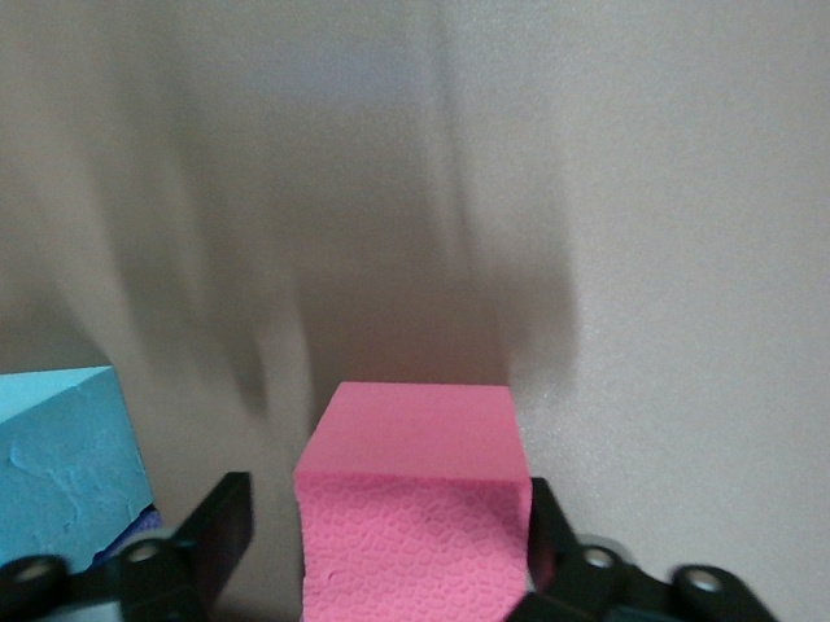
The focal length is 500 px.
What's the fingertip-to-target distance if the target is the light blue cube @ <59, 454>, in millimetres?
106 millimetres.
